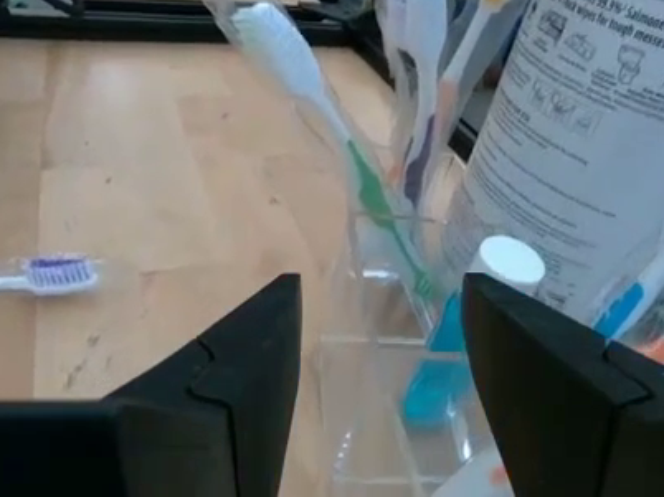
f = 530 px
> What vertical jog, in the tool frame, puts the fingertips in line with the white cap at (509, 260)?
down: 2.3 cm
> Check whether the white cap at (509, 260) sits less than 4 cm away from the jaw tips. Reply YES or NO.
NO
